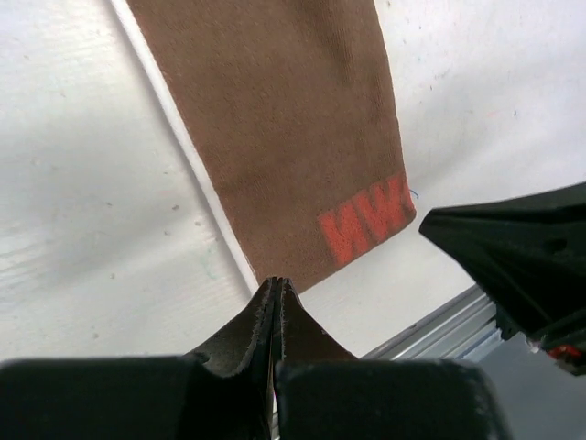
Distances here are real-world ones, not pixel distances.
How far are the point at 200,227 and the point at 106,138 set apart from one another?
2.64 inches

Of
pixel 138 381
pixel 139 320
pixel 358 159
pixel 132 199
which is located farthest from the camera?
pixel 358 159

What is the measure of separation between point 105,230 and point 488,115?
0.998 feet

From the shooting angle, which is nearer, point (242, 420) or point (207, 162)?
point (242, 420)

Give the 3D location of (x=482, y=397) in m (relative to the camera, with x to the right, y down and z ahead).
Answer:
(0.017, 0.016, 0.032)

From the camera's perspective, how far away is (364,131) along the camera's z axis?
22.4cm

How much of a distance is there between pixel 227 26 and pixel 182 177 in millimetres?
80

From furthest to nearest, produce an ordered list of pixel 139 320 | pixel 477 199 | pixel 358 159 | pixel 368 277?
pixel 477 199, pixel 368 277, pixel 358 159, pixel 139 320

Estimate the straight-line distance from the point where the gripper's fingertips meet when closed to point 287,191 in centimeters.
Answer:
7.7

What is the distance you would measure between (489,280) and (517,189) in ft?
0.700

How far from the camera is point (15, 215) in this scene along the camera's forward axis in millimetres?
164

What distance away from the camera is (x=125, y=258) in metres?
0.193

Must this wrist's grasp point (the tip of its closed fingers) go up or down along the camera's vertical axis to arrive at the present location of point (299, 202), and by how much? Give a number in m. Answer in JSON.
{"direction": "up", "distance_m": 0.037}

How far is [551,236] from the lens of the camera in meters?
0.145

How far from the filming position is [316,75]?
0.655 feet

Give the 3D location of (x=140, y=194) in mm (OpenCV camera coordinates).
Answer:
(-84, -15, 187)

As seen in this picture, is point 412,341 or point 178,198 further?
point 412,341

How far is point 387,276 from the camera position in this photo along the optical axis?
0.300 meters

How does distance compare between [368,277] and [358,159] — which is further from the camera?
[368,277]

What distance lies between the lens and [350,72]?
8.20 inches

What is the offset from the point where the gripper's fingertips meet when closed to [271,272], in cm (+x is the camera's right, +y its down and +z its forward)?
(-0.9, 0.7, 7.5)

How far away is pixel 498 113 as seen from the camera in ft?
1.012

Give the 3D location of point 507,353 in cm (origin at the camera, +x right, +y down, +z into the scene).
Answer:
(26.0, 16.2, 44.0)

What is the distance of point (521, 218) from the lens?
16.4cm

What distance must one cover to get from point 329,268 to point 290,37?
0.141m

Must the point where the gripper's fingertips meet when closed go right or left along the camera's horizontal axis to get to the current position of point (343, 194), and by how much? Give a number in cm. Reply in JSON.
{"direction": "right", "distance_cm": 3.7}

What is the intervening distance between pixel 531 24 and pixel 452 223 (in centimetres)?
22.9
